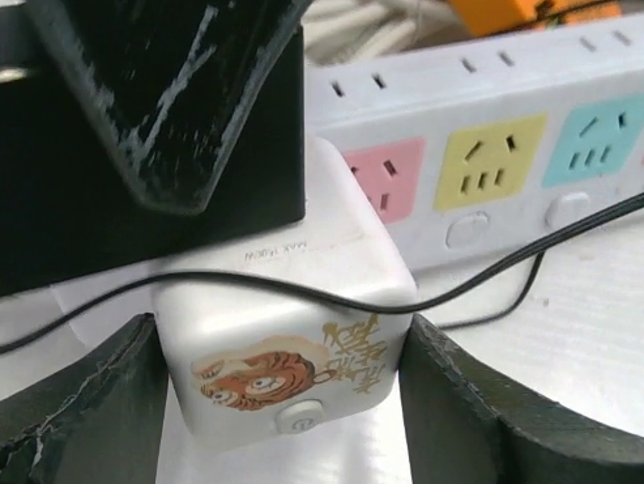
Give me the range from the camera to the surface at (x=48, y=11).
8.3 cm
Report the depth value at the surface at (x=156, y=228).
11.4 cm
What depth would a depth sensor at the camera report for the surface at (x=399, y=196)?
18.1 cm
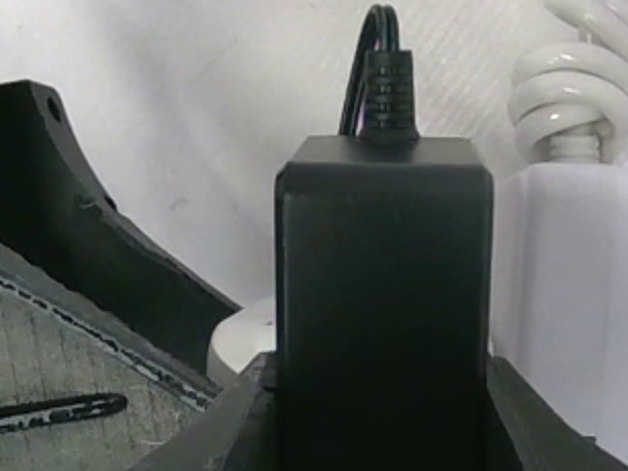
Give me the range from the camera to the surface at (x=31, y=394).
16.0 cm
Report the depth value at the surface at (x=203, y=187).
30.9 cm
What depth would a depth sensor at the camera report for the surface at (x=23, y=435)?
16.0 cm
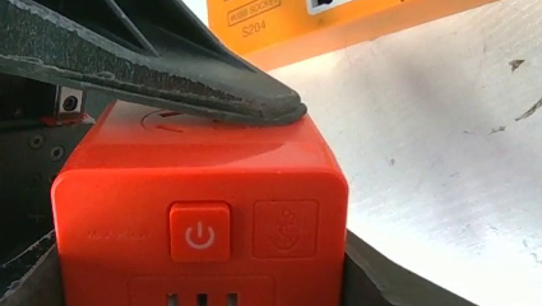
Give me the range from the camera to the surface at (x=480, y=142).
21.5 cm
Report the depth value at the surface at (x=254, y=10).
24.8 cm
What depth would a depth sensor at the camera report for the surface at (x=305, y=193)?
10.2 cm
